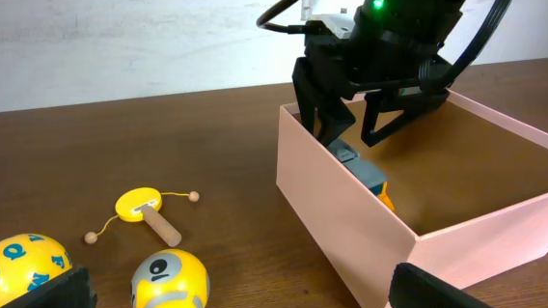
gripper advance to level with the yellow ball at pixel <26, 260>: 101 millimeters
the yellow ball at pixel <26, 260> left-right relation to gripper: left
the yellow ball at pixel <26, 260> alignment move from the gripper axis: left: 157 millimeters, down: 84 millimeters
